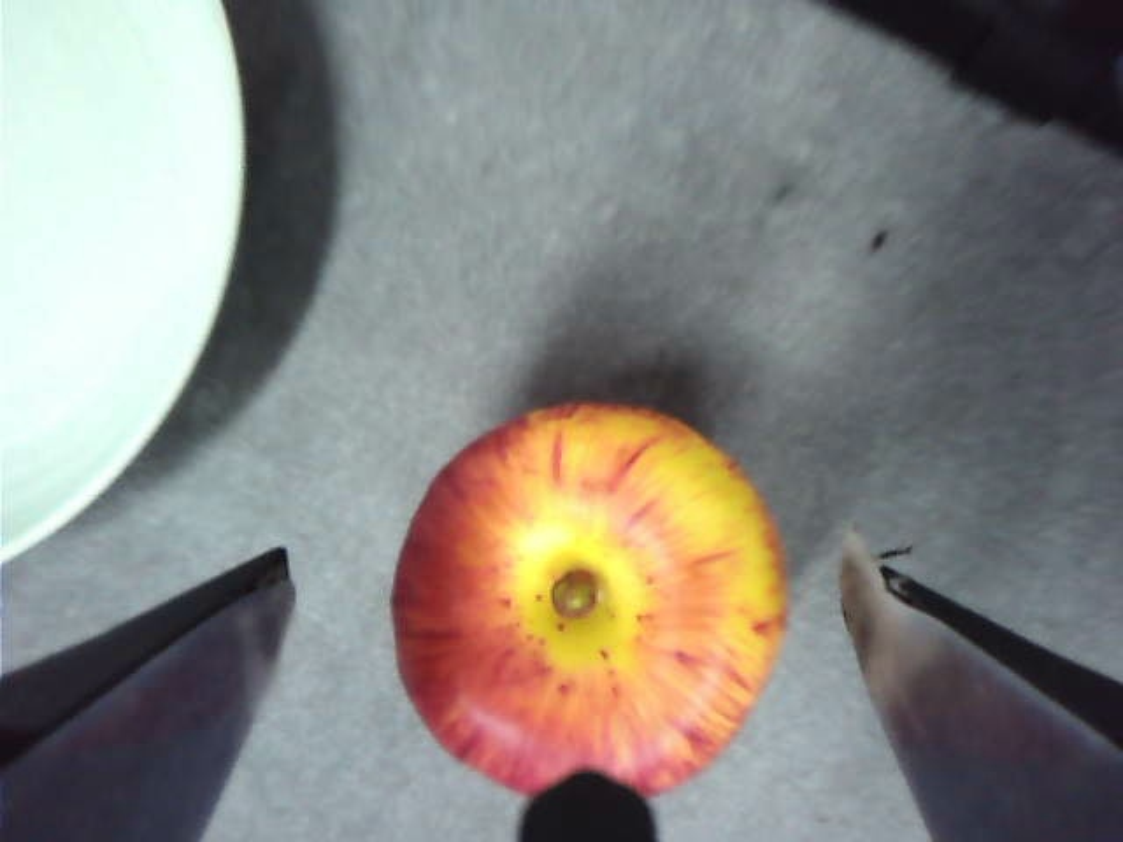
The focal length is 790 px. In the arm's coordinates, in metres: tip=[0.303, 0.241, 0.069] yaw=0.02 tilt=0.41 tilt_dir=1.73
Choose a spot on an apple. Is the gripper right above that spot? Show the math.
Apple: pixel (590, 592)
Going straight down, the gripper lands at: (574, 571)
Offset right in the picture ≈ 0.003 m
Offset up in the picture ≈ -0.003 m
Picture right, in the arm's axes = (cos(yaw), sin(yaw)) = (cos(0.02), sin(0.02)) = (1.000, 0.020)
Picture up, in the arm's axes = (-sin(yaw), cos(yaw)) = (-0.020, 1.000)
Move = offset right × picture right + offset up × picture up = 0.003 × (1.000, 0.020) + (-0.003) × (-0.020, 1.000) = (0.003, -0.003) m
Target = tip + move = (0.303, 0.241) + (0.003, -0.003) = (0.306, 0.238) m
Length of the move = √(0.003² + (-0.003)²) = 0.004 m
Lined up (within 0.02 m)? 0.004 < 0.02, so yes
